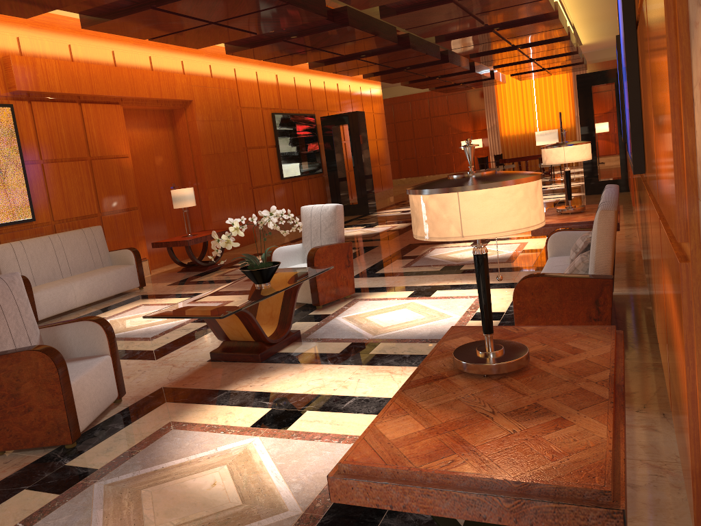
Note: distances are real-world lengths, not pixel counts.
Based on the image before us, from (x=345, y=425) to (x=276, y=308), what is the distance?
189 cm

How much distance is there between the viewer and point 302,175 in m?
14.1

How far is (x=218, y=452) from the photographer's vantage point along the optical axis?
3.12 metres

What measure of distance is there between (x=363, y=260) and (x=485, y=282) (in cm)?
621

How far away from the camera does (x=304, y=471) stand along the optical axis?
9.22ft

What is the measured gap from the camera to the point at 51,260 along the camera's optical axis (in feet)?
24.5

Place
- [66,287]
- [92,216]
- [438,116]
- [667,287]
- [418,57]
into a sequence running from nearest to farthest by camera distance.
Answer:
[667,287] → [66,287] → [92,216] → [418,57] → [438,116]

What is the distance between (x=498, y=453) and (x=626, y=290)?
4.08 metres

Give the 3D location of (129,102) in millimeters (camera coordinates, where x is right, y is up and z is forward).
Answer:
(-3404, 2101, 9352)

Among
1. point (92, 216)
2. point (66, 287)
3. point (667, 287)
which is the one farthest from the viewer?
point (92, 216)

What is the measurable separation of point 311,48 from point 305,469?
847 centimetres

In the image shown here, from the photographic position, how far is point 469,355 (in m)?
2.15

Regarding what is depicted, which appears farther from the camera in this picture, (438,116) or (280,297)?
(438,116)

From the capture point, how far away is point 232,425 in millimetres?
3426

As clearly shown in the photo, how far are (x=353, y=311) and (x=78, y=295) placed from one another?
3676mm

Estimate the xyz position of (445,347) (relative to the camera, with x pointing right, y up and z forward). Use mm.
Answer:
(380, -436, 2432)

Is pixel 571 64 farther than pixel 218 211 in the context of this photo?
Yes

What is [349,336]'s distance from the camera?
15.9ft

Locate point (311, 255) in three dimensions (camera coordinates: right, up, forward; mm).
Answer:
(-370, -163, 5802)

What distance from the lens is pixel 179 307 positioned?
4425mm

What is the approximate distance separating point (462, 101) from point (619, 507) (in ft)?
81.0

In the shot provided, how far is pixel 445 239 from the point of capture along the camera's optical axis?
1.94 m

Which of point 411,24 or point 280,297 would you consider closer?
point 280,297
